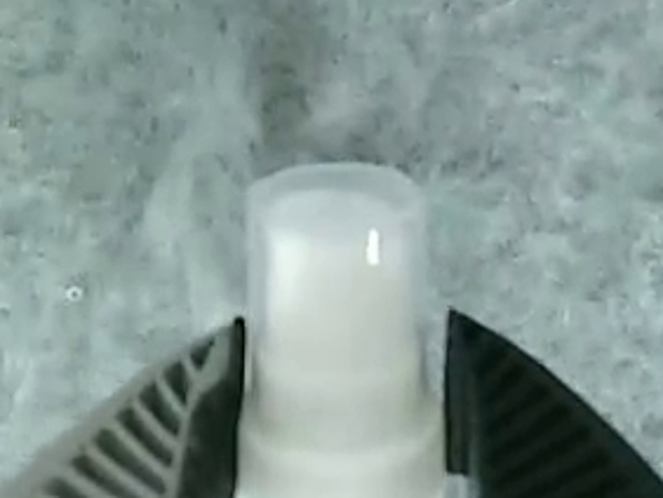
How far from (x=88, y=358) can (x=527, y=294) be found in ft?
0.25

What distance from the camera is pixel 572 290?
171mm

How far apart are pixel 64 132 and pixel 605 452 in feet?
0.34

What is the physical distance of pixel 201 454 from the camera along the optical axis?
11.1 centimetres

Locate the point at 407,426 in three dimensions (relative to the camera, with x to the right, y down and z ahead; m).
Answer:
(0.009, 0.020, 0.122)

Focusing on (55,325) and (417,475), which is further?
(55,325)

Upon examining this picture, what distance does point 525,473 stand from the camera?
10.6 cm

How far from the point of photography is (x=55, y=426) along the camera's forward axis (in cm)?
19.1

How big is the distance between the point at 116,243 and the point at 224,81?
0.110 feet

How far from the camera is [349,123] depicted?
0.16 metres

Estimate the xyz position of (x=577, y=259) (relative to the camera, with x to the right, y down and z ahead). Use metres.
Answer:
(0.040, 0.002, 0.169)

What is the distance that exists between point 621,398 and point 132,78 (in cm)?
9.6

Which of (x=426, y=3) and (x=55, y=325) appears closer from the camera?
(x=426, y=3)

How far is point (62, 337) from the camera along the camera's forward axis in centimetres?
18.4

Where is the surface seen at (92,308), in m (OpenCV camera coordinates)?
(-0.040, 0.010, 0.181)

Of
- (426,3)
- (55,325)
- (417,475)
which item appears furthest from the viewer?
(55,325)

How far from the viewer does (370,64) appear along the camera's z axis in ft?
0.53

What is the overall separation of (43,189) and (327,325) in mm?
76

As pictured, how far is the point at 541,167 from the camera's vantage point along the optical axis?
0.538 feet

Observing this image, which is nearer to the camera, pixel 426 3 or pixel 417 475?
pixel 417 475

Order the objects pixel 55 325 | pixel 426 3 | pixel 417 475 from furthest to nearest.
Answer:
1. pixel 55 325
2. pixel 426 3
3. pixel 417 475

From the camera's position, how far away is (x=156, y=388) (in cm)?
11.9

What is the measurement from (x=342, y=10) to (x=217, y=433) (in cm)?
7.0
